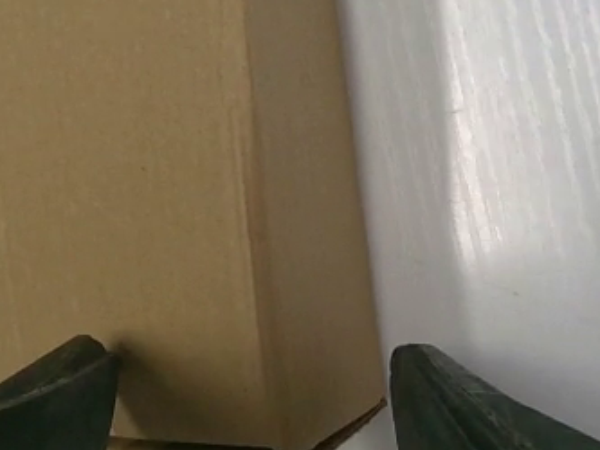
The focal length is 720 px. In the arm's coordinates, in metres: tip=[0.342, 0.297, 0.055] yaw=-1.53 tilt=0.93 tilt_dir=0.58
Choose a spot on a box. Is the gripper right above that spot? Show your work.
Box: pixel (105, 53)
Where the gripper would land: (256, 363)
Gap right in the picture ≈ -0.028 m
Gap up in the picture ≈ 0.063 m
Picture right, in the arm's axes = (cos(yaw), sin(yaw)) = (cos(-1.53), sin(-1.53)) = (0.041, -0.999)
Picture up, in the arm's axes = (-sin(yaw), cos(yaw)) = (0.999, 0.041)
Move = gap right × picture right + gap up × picture up = -0.028 × (0.041, -0.999) + 0.063 × (0.999, 0.041) = (0.062, 0.031) m
Goal = tip + move = (0.342, 0.297) + (0.062, 0.031) = (0.404, 0.328) m
Length of the move = √(0.062² + 0.031²) = 0.069 m
Lined up (within 0.02 m)? 0.069 ≥ 0.02, so no
